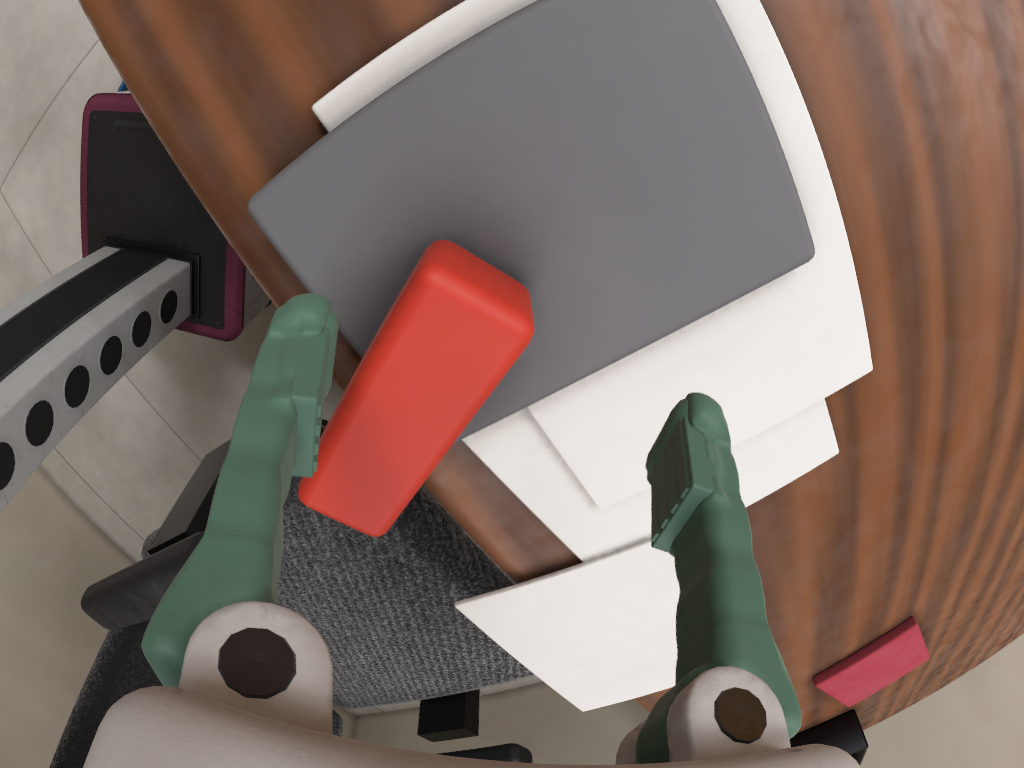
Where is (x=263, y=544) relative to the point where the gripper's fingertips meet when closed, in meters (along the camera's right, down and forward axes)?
(-0.033, 0.021, -0.071)

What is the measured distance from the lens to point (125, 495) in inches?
53.78

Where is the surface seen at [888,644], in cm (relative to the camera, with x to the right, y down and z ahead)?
(48.1, 33.3, 46.9)

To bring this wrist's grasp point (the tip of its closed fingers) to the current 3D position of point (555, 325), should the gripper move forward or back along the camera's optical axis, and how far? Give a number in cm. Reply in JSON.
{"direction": "forward", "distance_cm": 9.3}

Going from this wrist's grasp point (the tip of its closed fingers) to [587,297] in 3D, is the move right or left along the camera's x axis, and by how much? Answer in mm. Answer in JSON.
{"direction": "right", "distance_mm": 35}

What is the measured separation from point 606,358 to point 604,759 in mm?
1934

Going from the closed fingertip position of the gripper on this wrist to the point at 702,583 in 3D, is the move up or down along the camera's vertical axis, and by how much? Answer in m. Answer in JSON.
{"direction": "down", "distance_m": 0.037}

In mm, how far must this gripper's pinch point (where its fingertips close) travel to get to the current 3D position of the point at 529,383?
110

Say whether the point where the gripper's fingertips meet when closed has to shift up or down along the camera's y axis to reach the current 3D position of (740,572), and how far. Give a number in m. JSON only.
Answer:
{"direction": "down", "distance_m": 0.034}

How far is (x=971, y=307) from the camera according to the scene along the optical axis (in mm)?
251

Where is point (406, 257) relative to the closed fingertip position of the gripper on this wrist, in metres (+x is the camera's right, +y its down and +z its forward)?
(-0.043, -0.056, 0.075)

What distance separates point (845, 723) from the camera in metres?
0.63

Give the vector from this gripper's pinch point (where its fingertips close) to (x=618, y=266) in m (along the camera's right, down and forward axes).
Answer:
(0.048, -0.053, 0.079)

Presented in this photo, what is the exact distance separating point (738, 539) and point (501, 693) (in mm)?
2316

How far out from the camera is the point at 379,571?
0.64 m

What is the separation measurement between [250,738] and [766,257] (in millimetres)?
244

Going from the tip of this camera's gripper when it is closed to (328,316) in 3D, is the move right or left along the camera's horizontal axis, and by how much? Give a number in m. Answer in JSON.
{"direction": "left", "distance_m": 0.042}

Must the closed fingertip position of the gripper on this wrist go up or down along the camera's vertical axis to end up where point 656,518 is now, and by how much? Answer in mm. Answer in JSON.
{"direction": "down", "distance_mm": 31}

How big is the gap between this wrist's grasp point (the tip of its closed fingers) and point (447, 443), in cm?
7.9

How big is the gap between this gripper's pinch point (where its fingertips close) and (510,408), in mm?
117
